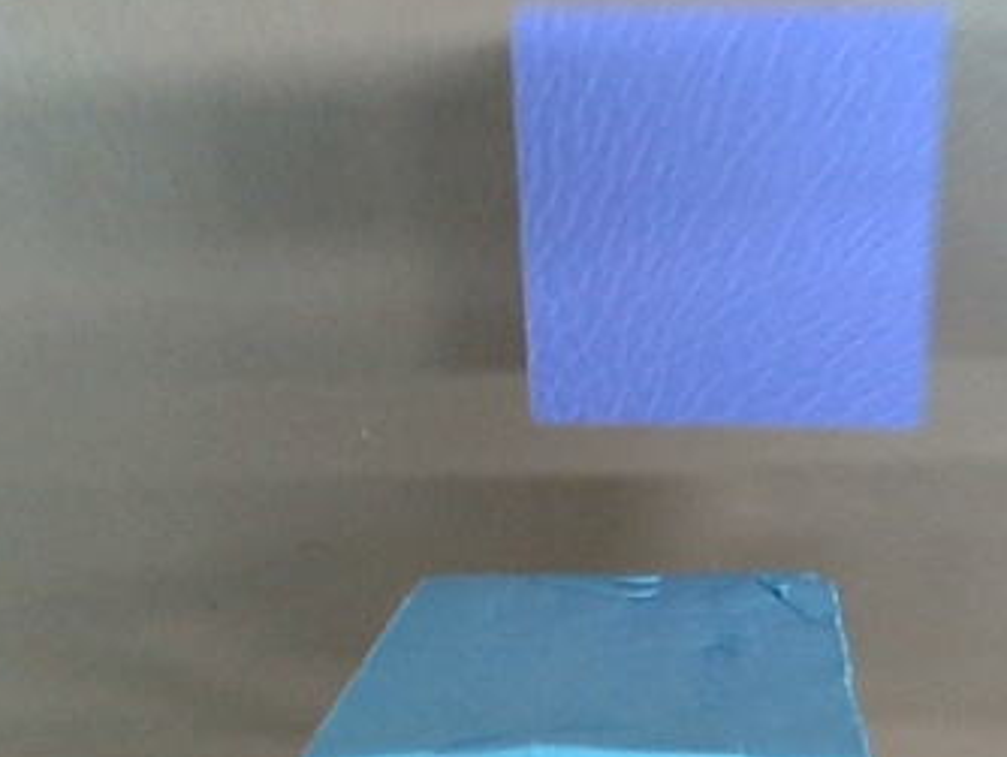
With y growing downward, would a filter keeping objects whose y is greater than the y of the purple block at (731, 215) keep the blue block at (592, 743)?
Yes.
Which thirds line would the purple block at (731, 215) have to cross the centre of the frame to reach: right or left?
Left.
